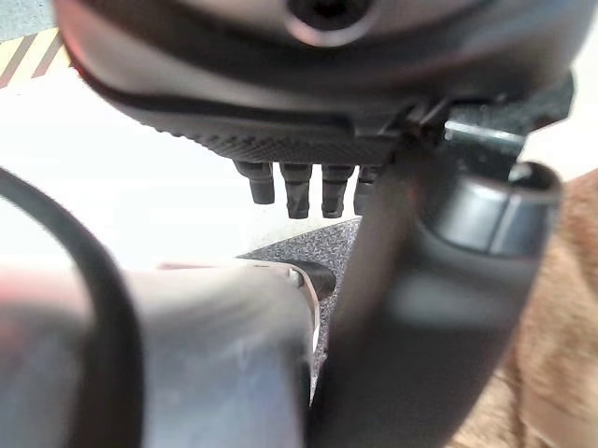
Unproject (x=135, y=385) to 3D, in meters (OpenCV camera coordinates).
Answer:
(-0.045, 0.037, 0.072)

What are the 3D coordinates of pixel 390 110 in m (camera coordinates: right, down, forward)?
(0.016, -0.027, 0.060)

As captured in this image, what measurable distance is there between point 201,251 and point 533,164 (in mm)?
527

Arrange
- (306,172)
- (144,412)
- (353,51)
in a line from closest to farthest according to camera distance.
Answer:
(353,51)
(144,412)
(306,172)

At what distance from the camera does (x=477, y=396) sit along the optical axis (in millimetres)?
74

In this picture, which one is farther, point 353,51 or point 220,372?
point 220,372

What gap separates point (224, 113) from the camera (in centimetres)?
6.2

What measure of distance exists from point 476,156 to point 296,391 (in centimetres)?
9.2

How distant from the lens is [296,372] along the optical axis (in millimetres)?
108

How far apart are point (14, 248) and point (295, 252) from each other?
466mm

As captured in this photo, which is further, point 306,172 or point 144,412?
point 306,172

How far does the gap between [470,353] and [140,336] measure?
87 mm

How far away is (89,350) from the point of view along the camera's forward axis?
7.0cm

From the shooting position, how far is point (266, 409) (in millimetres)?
94

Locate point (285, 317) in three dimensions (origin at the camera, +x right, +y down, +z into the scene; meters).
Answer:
(-0.013, 0.037, 0.130)

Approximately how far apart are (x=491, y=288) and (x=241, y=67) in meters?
0.069

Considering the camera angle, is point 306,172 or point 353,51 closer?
point 353,51

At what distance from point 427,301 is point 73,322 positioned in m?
0.087

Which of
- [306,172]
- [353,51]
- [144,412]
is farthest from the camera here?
[306,172]

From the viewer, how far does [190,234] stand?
1.686 feet

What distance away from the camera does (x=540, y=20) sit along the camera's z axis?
4.4 cm

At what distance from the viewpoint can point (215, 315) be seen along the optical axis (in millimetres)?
111

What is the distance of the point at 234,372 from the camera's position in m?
0.096
